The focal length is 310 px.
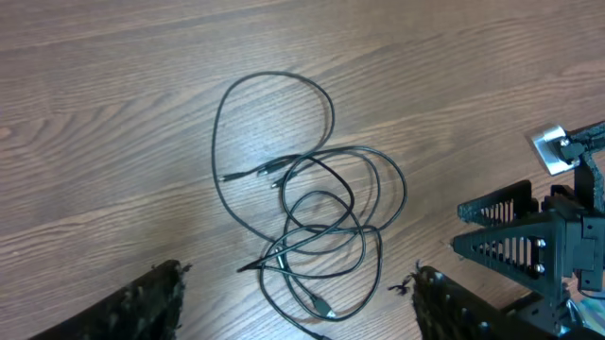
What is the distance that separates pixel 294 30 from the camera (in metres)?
0.46

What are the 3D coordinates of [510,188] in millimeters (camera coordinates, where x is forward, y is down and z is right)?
(333, 20, 226)

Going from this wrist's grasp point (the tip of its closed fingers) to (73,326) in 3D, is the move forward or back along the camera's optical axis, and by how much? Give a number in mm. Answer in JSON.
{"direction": "back", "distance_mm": 38}

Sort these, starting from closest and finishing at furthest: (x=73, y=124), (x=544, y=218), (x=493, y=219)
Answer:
(x=544, y=218), (x=493, y=219), (x=73, y=124)

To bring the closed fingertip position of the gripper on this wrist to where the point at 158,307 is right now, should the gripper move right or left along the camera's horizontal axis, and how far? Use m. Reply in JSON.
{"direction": "left", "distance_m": 0.037}

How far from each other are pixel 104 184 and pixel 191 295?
18.1 cm

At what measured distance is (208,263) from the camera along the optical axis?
1.354 ft

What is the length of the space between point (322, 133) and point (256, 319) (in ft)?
0.92

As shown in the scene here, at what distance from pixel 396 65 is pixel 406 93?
0.05m

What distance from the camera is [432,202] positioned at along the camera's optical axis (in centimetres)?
50.5

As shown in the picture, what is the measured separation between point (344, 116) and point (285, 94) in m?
0.10

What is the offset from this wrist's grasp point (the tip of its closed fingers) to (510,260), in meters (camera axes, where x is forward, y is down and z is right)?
(0.160, 0.042, 0.175)

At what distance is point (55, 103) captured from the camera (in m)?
0.37

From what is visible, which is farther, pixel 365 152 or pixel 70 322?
pixel 365 152

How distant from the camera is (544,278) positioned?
238mm

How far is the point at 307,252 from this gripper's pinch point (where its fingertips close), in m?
0.36

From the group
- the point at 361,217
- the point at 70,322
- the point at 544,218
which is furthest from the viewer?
the point at 361,217

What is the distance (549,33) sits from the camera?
585mm

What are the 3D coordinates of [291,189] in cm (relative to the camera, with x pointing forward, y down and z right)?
(44.6, 2.7, -1.7)

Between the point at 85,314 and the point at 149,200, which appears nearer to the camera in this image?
the point at 85,314

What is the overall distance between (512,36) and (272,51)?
17.83 inches

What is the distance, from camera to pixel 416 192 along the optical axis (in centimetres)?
49.8

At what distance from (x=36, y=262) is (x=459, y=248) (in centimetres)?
46.9

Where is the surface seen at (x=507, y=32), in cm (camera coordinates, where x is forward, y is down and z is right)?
(55.9, -25.4, 37.4)

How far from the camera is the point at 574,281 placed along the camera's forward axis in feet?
1.89

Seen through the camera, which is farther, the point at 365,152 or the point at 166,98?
the point at 365,152

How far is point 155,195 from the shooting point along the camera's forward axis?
0.40 metres
